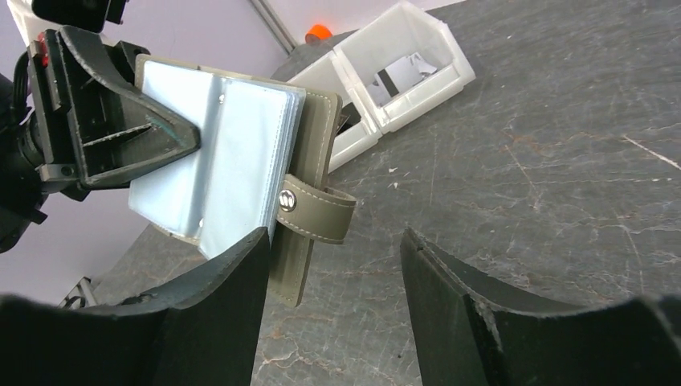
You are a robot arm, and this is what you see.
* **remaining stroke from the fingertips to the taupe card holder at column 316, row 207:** 8 mm.
